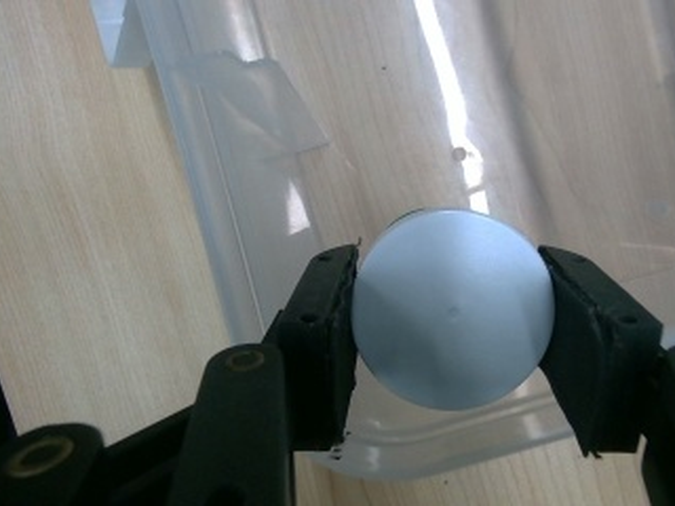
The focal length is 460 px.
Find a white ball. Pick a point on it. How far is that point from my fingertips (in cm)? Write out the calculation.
Where the fingertips would meet: pixel (442, 279), depth ≈ 11.2 cm
White ball: pixel (452, 310), depth ≈ 8.5 cm
Forward = object depth - fingertip depth = 8.5 - 11.2 = -2.7 cm
Right of the fingertips ≈ 0.0 cm
Down from the fingertips ≈ 0.4 cm
Total distance = √(forward² + right² + down²) = √((-2.7)² + 0.0² + 0.4²) = 2.7 cm
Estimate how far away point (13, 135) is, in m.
0.195
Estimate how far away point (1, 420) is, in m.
0.206
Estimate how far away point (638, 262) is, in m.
0.203
